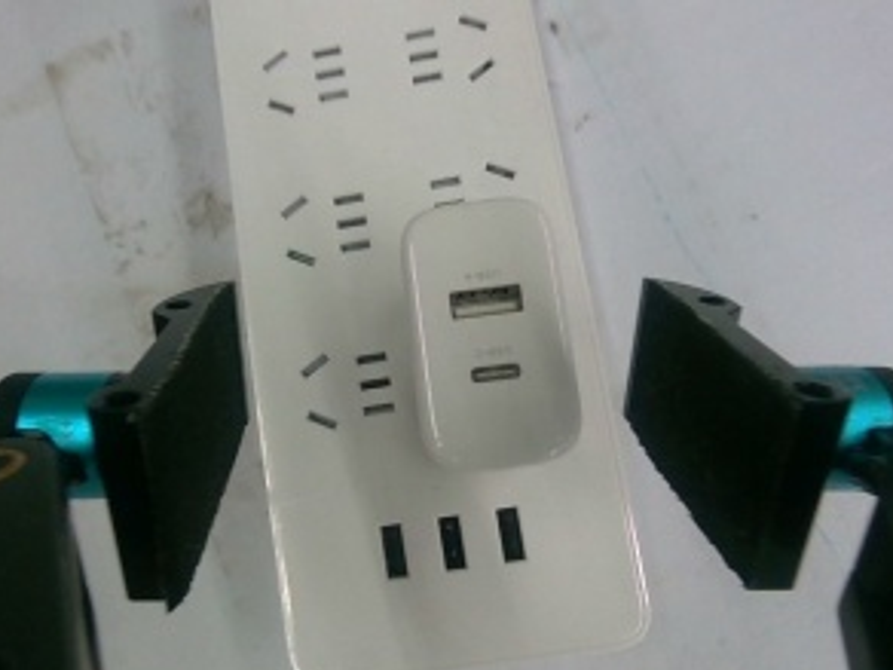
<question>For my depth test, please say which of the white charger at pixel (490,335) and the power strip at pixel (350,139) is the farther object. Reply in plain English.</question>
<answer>Comparing how far the white charger at pixel (490,335) and the power strip at pixel (350,139) are from the camera, the farther is the power strip.</answer>
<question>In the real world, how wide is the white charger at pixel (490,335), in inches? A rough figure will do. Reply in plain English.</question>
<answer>The white charger at pixel (490,335) is approximately 1 inch in width.</answer>
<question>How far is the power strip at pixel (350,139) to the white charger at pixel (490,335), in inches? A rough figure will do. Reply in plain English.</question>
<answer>In the real scene, the power strip at pixel (350,139) and the white charger at pixel (490,335) are separated by 3 inches, point to point.</answer>
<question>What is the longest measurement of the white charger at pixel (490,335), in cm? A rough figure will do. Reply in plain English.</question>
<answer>Physically, the white charger at pixel (490,335) is about 5 centimetres in length.</answer>
